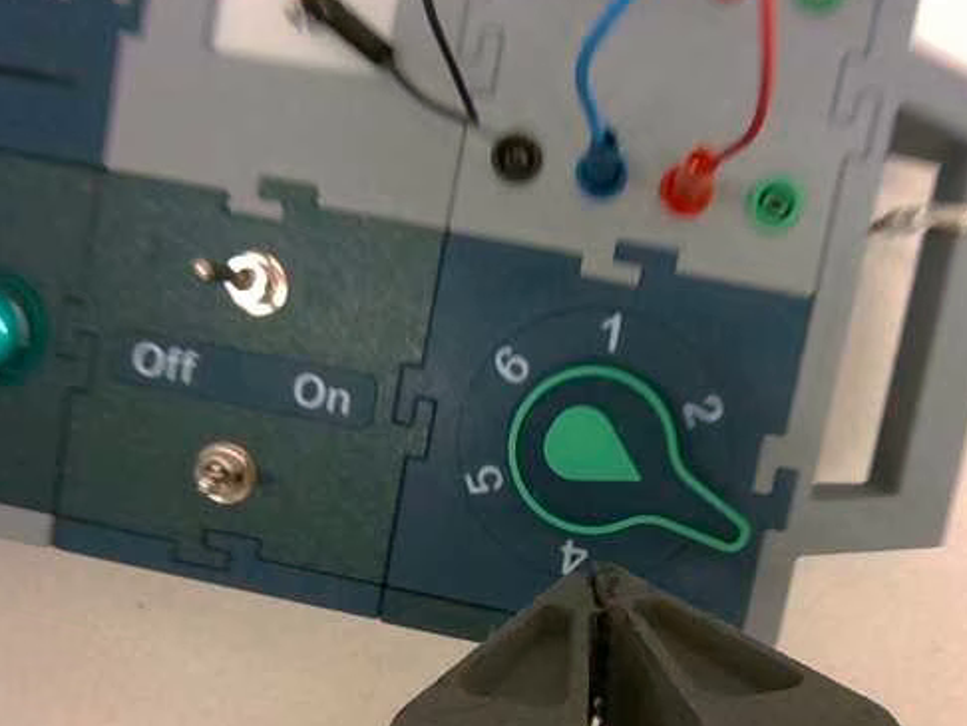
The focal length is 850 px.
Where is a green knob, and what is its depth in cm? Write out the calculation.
Position in the image: (591, 452)
Edge pixels: (552, 527), (678, 440)
Size in pixels = sqrt((678 - 552)^2 + (527 - 440)^2) = 153 px
Actual size ≈ 3.8 cm
Depth = focal length * actual size / size in pixels = 850 * 3.8 / 153 = 21.1 cm
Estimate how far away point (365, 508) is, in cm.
23.8
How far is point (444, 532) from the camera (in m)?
0.236
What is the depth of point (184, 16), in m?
0.231
